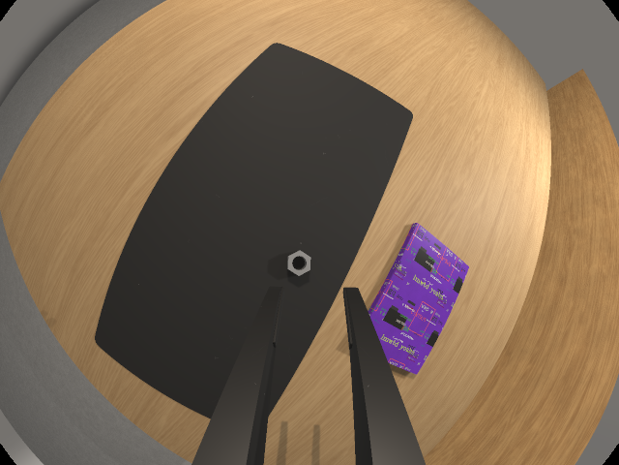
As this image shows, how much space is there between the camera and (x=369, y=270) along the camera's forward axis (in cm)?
29.3

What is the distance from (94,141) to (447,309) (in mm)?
619

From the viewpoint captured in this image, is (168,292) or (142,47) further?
(142,47)

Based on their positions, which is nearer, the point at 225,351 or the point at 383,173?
the point at 225,351

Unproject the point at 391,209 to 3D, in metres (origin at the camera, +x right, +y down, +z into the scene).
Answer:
(0.113, -0.032, 0.309)

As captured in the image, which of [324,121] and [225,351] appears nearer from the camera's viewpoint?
[225,351]

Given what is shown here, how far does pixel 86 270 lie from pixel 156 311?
0.14 meters

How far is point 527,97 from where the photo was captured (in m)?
0.48

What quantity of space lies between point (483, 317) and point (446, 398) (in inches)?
6.46

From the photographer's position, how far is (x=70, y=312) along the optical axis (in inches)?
8.17

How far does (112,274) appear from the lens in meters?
0.23

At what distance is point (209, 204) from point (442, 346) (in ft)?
1.32

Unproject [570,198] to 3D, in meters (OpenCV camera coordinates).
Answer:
(0.766, -0.101, 0.365)

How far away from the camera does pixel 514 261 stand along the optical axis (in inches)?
13.89

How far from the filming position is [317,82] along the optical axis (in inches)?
12.28

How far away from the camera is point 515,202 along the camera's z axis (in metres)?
0.37

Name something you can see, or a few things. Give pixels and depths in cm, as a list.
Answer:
- nut [306, 263]: 26.9 cm
- book [417, 298]: 28.9 cm

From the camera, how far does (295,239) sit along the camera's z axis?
0.918 ft
